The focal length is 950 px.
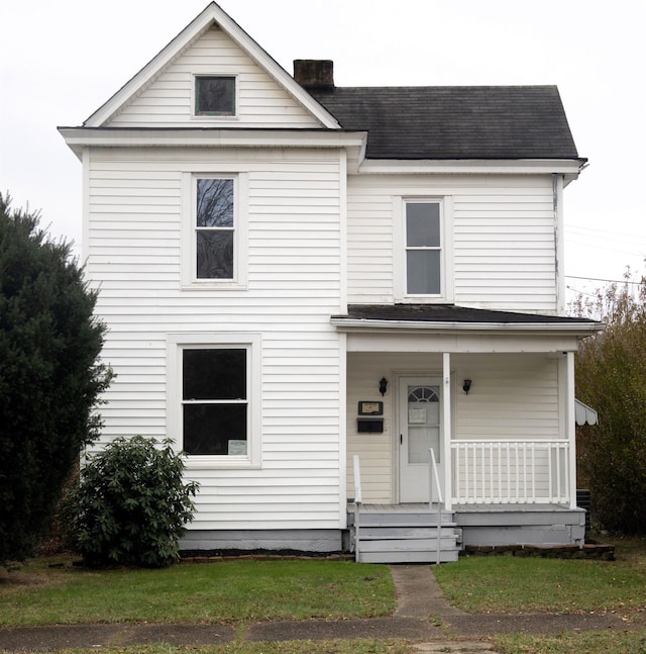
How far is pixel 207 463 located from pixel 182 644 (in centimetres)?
563

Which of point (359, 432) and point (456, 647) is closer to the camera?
point (456, 647)

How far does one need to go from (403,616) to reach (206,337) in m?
5.89

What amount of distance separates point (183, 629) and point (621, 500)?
10.7 metres

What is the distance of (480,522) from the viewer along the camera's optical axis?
14000 mm

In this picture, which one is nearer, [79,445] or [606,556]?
[79,445]

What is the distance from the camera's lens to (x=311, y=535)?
549 inches

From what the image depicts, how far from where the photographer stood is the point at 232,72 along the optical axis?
14570 millimetres

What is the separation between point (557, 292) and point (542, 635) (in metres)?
8.09

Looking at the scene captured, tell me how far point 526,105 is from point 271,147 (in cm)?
553

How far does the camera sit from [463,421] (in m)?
15.6

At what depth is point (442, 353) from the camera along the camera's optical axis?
1471 cm

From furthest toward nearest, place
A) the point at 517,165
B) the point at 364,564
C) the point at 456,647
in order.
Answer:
the point at 517,165, the point at 364,564, the point at 456,647

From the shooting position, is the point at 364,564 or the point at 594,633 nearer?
the point at 594,633

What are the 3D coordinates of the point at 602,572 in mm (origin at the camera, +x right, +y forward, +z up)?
(3565, 12141, -3133)

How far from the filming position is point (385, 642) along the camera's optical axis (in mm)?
8422

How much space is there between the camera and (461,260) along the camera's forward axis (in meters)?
15.8

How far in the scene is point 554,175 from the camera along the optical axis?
1588 centimetres

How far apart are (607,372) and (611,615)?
8206 millimetres

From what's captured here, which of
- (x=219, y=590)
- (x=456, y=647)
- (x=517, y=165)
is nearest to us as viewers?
(x=456, y=647)

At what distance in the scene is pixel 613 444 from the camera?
16.6m

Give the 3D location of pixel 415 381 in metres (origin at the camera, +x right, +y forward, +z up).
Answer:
(1.53, 15.78, -0.91)

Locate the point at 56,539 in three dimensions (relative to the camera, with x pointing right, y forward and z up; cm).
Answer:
(-428, 1523, -340)
